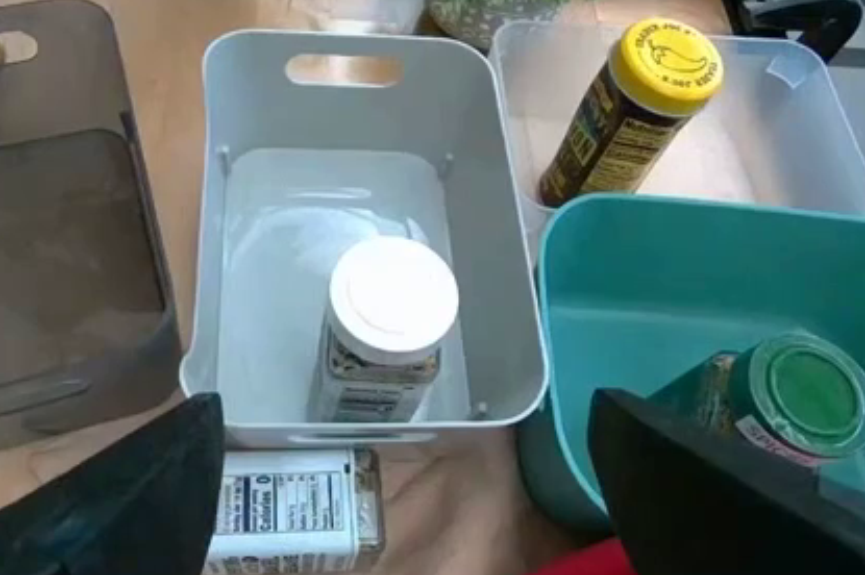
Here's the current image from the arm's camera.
Across, is the yellow-lidded jar at (630,109) bigger than 10 cm? (yes/no) no
whats closer to the camera the green-lidded jar at (799,403) or the teal bin at (651,271)
Reply in plain English. The green-lidded jar is in front.
What length does the yellow-lidded jar at (630,109) have? Reply in plain English. I'd put the yellow-lidded jar at (630,109) at 11.2 cm.
Which one's nearer, the yellow-lidded jar at (630,109) or the white-lidded jar at (388,330)? Reply in plain English. The white-lidded jar is closest.
